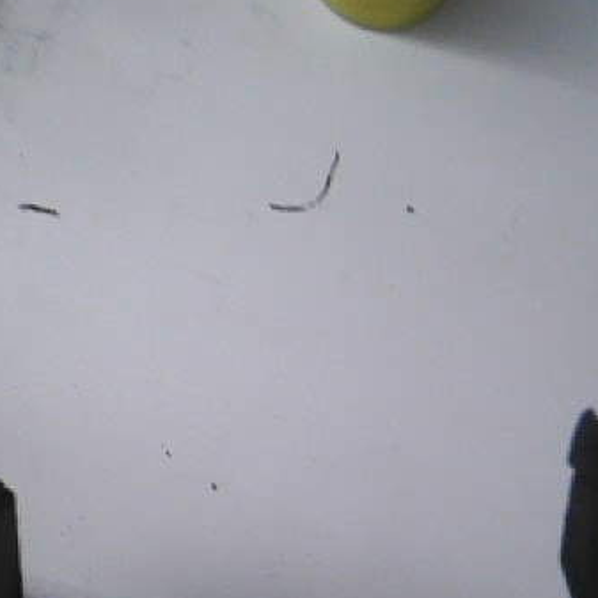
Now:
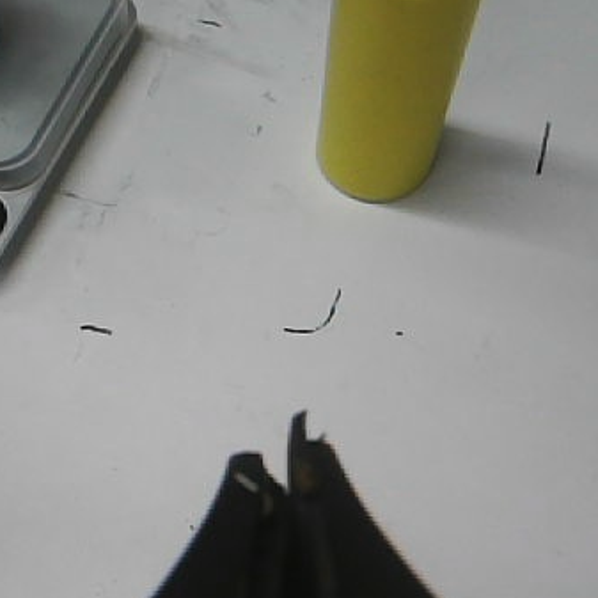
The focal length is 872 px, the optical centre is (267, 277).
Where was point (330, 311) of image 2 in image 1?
[326, 181]
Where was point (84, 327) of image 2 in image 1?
[23, 206]
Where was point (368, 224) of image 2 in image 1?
[374, 60]
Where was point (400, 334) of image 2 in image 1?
[411, 209]
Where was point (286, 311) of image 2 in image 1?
[273, 182]
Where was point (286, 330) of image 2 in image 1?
[272, 207]
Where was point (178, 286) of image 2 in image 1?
[137, 149]
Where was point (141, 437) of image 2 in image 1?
[101, 344]
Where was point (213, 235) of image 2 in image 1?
[179, 78]
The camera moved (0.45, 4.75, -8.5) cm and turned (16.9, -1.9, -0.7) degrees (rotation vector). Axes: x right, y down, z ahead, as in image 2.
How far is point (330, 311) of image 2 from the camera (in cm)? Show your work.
Same point in image 1: (326, 181)
Lens distortion: small
Corrected for the turn = (326, 181) rotated by (-16.9, 1.9, 0.7) degrees = (356, 442)
Shift in y = 442 - 311 = 131 px
Pixels from centre = 442 - 277 = 165 px
Depth = (focal length * move down - pixels from centre * move ahead) / shift = (872 * 4.75 - 165 * (-8.5)) / 131 = (4142 - (-1402.5)) / 131 = 5544.5 / 131 = 42.3 cm
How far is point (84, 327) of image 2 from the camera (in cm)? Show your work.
Same point in image 1: (23, 206)
Lens distortion: small
Corrected for the turn = (23, 206) rotated by (-16.9, 1.9, 0.7) degrees = (49, 463)
Shift in y = 463 - 327 = 136 px
Pixels from centre = 463 - 277 = 186 px
Depth = (focal length * move down - pixels from centre * move ahead) / shift = (872 * 4.75 - 186 * (-8.5)) / 136 = (4142 - (-1581)) / 136 = 5723 / 136 = 42.1 cm
